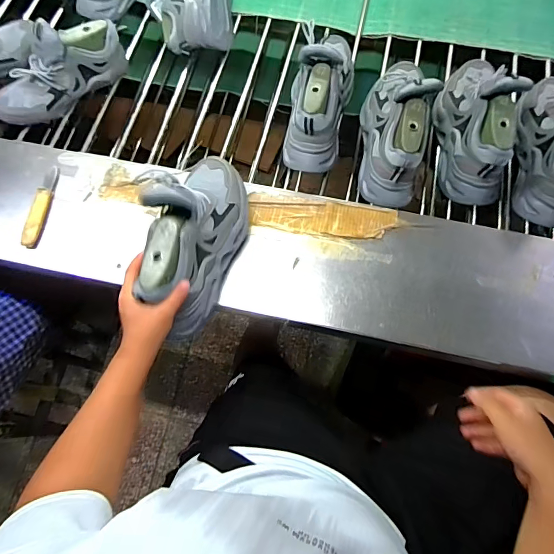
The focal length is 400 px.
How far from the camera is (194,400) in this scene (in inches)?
50.33

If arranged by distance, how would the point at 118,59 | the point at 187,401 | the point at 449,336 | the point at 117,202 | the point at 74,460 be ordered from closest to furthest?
the point at 74,460 → the point at 449,336 → the point at 117,202 → the point at 118,59 → the point at 187,401

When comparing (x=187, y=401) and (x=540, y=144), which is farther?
(x=187, y=401)

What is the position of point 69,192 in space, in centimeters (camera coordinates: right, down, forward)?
(-38.0, -15.5, 73.0)

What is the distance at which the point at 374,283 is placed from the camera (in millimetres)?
683

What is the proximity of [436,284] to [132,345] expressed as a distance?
493mm

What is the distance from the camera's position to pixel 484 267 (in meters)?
0.69

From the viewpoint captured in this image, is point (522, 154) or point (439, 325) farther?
point (522, 154)

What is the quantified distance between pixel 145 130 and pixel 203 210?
626mm

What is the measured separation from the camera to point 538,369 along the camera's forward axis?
64.7cm

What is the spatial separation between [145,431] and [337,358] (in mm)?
644

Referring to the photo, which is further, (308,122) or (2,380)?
(2,380)

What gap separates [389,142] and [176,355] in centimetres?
96.6

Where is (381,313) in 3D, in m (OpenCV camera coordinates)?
(0.172, 0.061, 0.668)

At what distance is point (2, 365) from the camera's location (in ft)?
2.51

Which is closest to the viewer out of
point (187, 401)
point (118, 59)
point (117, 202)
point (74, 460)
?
point (74, 460)

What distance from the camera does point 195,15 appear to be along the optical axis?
2.701 feet

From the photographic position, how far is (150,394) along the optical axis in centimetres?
127.3

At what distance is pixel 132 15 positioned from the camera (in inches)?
39.29

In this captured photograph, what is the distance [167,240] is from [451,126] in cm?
58.6

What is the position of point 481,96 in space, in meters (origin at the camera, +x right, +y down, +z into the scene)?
(0.349, -0.308, 0.686)

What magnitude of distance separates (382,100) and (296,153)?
7.63 inches

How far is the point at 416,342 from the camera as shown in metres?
0.66
